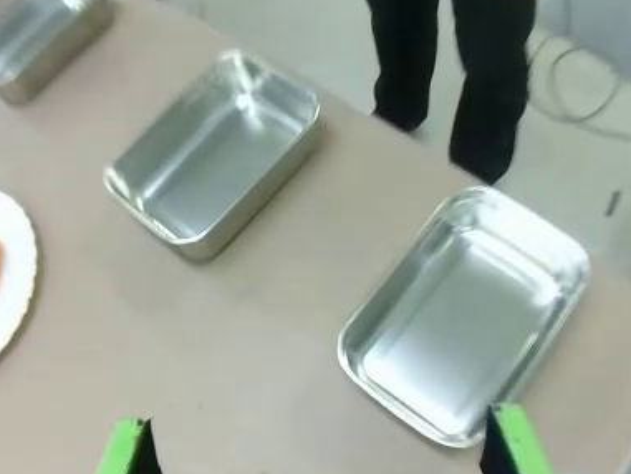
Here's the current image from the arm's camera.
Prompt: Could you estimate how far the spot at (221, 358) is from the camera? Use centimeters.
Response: That's 48.2 centimeters.

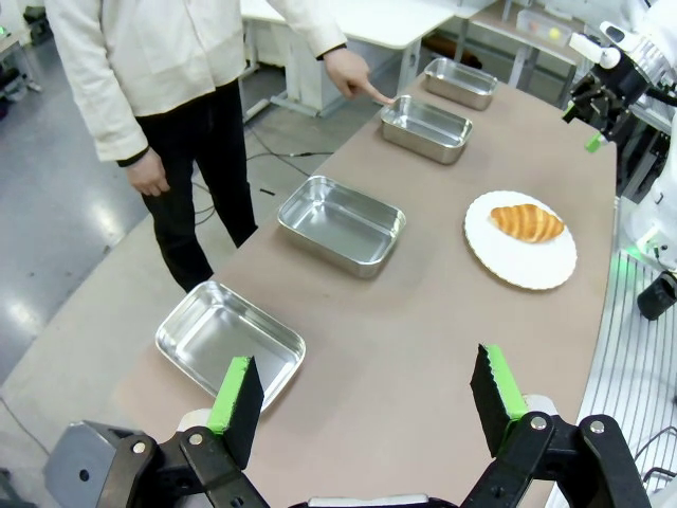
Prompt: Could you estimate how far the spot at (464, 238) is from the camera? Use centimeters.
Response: That's 65.1 centimeters.

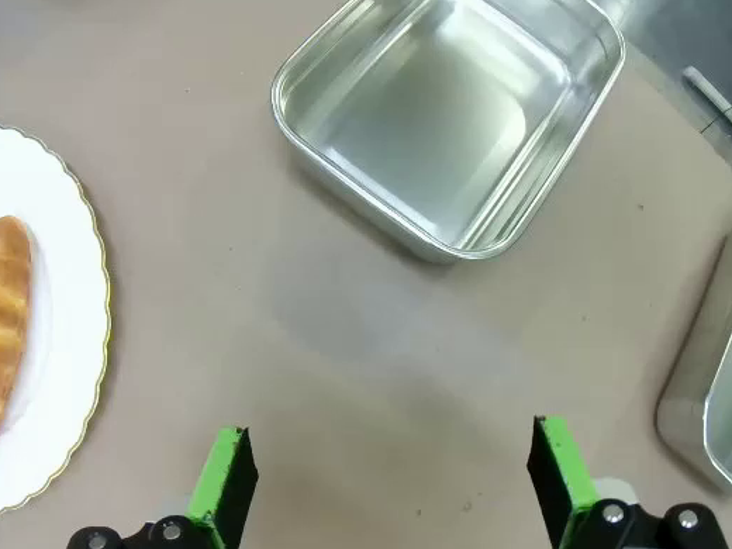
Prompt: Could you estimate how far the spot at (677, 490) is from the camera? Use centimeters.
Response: That's 26.0 centimeters.

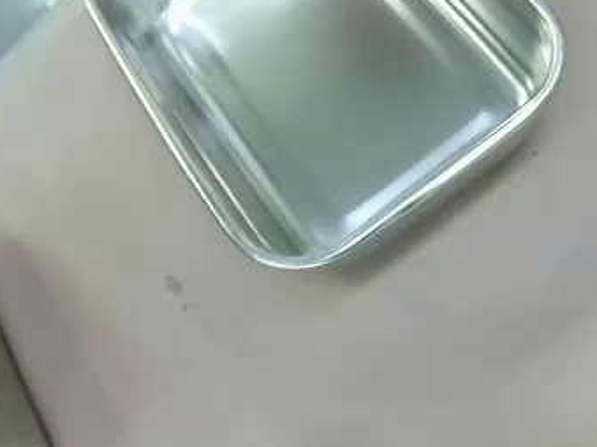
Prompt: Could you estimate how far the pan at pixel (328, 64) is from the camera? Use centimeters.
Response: That's 26.2 centimeters.

